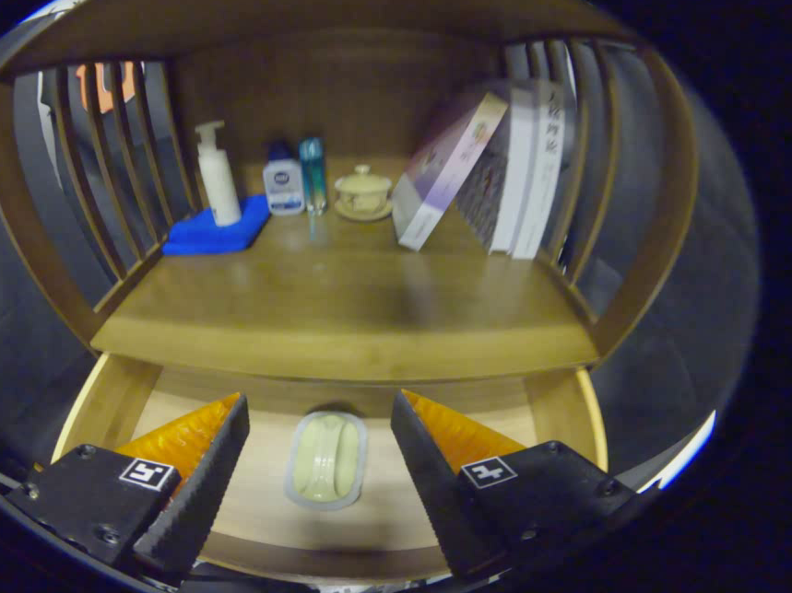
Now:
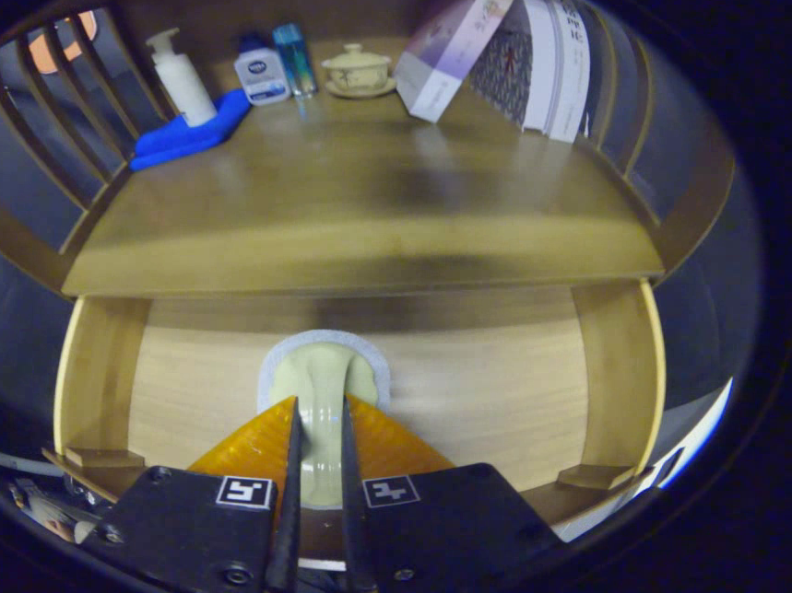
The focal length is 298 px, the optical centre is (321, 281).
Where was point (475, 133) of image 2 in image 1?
[450, 259]
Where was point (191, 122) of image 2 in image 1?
[219, 221]
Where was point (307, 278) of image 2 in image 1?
[306, 371]
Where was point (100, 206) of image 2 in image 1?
[133, 279]
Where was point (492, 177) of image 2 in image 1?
[459, 300]
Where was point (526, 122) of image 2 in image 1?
[494, 245]
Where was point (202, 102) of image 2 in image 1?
[231, 204]
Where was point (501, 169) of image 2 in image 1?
[465, 291]
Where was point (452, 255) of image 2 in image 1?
[413, 361]
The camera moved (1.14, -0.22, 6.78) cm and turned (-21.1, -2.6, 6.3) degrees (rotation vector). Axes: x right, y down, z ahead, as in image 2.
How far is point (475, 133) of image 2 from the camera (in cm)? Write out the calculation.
Same point in image 1: (450, 259)
Lens distortion: too large to triangulate
Depth ≈ 22.5 cm
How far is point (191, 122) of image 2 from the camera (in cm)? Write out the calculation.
Same point in image 1: (219, 221)
Lens distortion: too large to triangulate
Depth ≈ 30.4 cm
